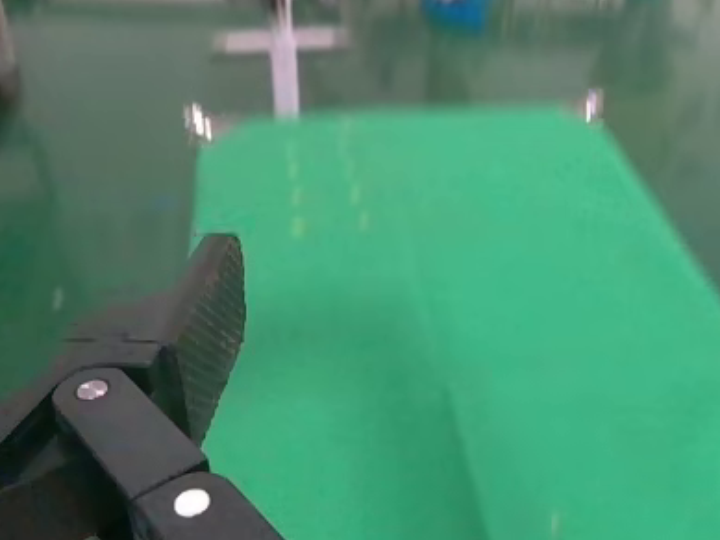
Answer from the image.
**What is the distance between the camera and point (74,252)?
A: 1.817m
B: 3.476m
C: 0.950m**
A

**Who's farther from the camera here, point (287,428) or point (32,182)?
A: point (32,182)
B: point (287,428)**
A

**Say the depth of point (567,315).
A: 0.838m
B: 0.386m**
A

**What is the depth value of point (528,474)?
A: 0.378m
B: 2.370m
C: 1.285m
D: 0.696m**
D

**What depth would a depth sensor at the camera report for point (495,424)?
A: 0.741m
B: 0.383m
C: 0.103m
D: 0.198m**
A

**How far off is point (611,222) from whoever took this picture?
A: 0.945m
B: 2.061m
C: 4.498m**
A

